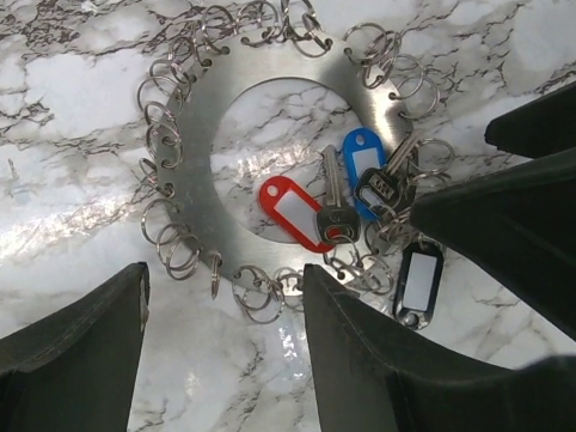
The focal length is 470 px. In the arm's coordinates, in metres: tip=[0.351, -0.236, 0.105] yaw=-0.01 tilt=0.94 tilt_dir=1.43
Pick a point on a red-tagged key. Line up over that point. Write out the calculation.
Red-tagged key: at (285, 200)
Where the gripper would land: (201, 265)
Gap right in the image: about 0.043 m
Gap up in the image: about 0.033 m
Image right, in the arm's axes = (cos(yaw), sin(yaw)) = (cos(-0.01), sin(-0.01)) = (1.000, -0.010)
Image up, in the arm's axes = (-sin(yaw), cos(yaw)) = (0.010, 1.000)
Move = gap right * image right + gap up * image up = 0.043 * (1.000, -0.010) + 0.033 * (0.010, 1.000) = (0.043, 0.033) m
New position = tip + move = (0.351, -0.236) + (0.043, 0.033) = (0.394, -0.203) m
Distance to move = sqrt(0.043^2 + 0.033^2) = 0.054 m
Lined up already (within 0.02 m)? 0.054 >= 0.02, so no
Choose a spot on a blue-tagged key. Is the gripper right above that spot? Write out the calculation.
Blue-tagged key: at (362, 148)
Where the gripper would land: (201, 265)
Gap right in the image: about 0.084 m
Gap up in the image: about 0.060 m
Image right, in the arm's axes = (cos(yaw), sin(yaw)) = (cos(-0.01), sin(-0.01)) = (1.000, -0.010)
Image up, in the arm's axes = (-sin(yaw), cos(yaw)) = (0.010, 1.000)
Move = gap right * image right + gap up * image up = 0.084 * (1.000, -0.010) + 0.060 * (0.010, 1.000) = (0.085, 0.059) m
New position = tip + move = (0.351, -0.236) + (0.085, 0.059) = (0.436, -0.177) m
Distance to move = sqrt(0.085^2 + 0.059^2) = 0.103 m
Lined up (within 0.02 m)? 0.103 >= 0.02, so no
